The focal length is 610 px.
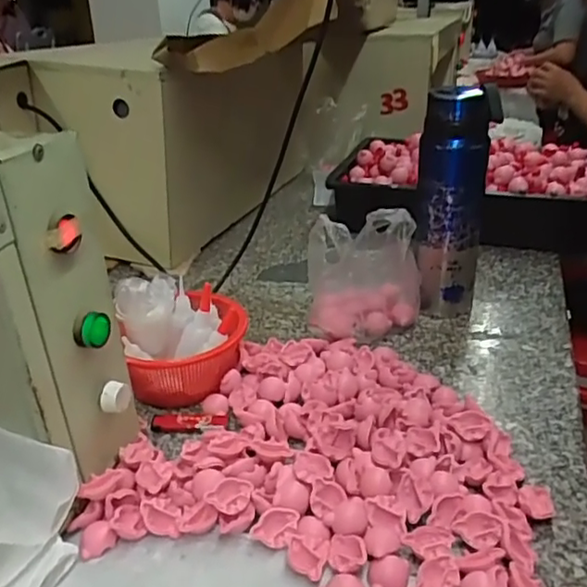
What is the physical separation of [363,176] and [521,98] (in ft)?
4.584

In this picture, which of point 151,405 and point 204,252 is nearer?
point 151,405

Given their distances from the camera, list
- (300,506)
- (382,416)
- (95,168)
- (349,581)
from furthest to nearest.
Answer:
(95,168) > (382,416) > (300,506) > (349,581)

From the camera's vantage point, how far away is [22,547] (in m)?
0.421

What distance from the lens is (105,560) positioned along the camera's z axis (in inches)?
18.41

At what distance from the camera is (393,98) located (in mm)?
1295

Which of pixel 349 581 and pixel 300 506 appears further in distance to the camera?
pixel 300 506

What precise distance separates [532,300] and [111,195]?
25.83 inches

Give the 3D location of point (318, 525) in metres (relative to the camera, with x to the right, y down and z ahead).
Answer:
(0.020, 0.180, 0.475)

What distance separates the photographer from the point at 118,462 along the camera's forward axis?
532 millimetres

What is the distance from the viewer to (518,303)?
2.663 feet

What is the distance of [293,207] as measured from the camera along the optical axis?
1183mm

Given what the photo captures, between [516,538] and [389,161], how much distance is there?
72.4cm

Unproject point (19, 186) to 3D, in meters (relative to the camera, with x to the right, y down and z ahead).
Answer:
(-0.178, -0.070, 0.400)

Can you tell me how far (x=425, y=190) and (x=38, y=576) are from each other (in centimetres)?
53.9

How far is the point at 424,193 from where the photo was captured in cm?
71.4

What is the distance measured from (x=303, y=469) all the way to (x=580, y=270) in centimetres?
100.8

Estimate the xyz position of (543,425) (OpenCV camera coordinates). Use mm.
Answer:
(240, 127, 591)

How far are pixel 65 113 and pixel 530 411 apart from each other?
74.0 cm

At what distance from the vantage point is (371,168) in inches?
42.00

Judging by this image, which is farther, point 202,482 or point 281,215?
point 281,215

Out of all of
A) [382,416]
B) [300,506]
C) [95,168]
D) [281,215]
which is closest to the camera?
[300,506]

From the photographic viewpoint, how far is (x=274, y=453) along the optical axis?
1.731ft
